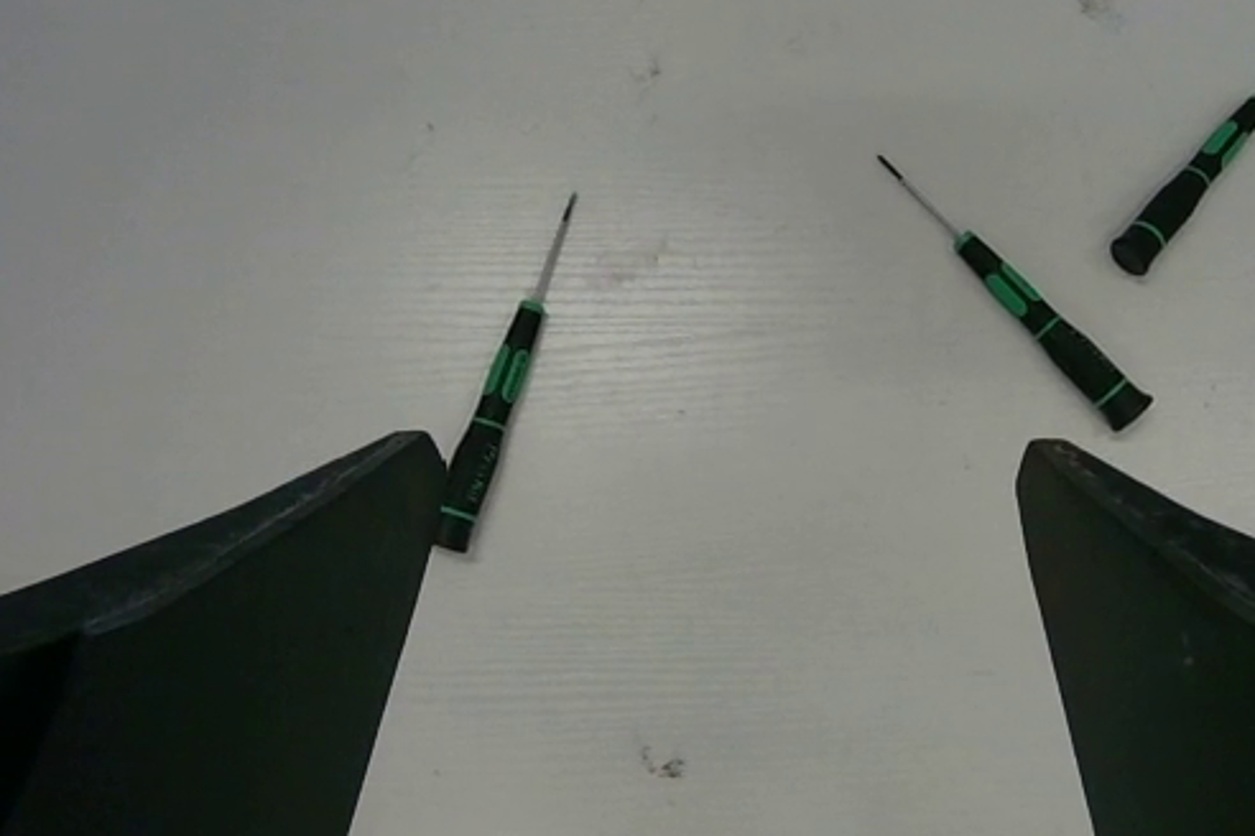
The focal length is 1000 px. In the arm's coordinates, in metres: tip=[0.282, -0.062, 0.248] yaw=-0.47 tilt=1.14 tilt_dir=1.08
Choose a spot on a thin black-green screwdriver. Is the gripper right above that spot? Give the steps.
Thin black-green screwdriver: at (478, 454)
Spot straight below the gripper: (717, 547)
Error right in the image ≈ -0.088 m
Error up in the image ≈ 0.032 m
Image right, in the arm's axes = (cos(yaw), sin(yaw)) = (cos(-0.47), sin(-0.47)) = (0.892, -0.453)
Image up, in the arm's axes = (-sin(yaw), cos(yaw)) = (0.453, 0.892)
Move = error right · image right + error up · image up = -0.088 · (0.892, -0.453) + 0.032 · (0.453, 0.892) = (-0.064, 0.068) m
New position = tip + move = (0.282, -0.062) + (-0.064, 0.068) = (0.218, 0.006) m
Distance to move = √((-0.064)² + 0.068²) = 0.093 m
Lined up (within 0.02 m)? 0.093 ≥ 0.02, so no
